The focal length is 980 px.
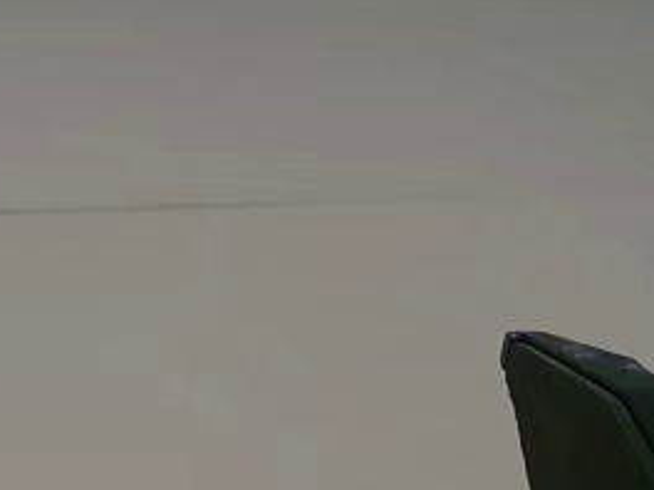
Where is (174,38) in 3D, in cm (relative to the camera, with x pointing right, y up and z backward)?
(-11.1, 14.9, -70.8)

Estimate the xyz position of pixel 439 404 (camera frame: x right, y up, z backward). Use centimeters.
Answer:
(3.8, -5.5, -34.4)

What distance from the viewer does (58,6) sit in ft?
2.546

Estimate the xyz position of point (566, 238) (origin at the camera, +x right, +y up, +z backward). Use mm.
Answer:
(106, 2, -467)

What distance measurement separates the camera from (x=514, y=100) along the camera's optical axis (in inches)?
24.83

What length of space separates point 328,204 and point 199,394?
0.168 m

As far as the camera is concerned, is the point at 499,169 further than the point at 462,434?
Yes

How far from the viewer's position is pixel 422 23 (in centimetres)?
77.3

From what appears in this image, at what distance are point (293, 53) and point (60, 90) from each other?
0.171m

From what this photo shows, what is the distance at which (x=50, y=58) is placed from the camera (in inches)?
25.82

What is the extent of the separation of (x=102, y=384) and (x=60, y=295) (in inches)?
2.54

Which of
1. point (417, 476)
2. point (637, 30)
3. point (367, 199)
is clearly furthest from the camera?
point (637, 30)

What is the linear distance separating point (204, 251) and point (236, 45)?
31.0 centimetres

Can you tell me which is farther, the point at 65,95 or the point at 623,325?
the point at 65,95

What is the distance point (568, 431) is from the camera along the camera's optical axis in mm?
117

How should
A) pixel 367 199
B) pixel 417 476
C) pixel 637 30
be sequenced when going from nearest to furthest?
1. pixel 417 476
2. pixel 367 199
3. pixel 637 30

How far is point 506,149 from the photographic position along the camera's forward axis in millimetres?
557

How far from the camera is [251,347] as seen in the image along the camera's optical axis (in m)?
0.365

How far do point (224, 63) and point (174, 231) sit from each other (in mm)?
248

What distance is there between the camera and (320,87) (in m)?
0.632

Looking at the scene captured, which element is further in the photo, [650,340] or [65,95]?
[65,95]

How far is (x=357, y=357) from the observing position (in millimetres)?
366

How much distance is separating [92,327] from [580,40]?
0.502m
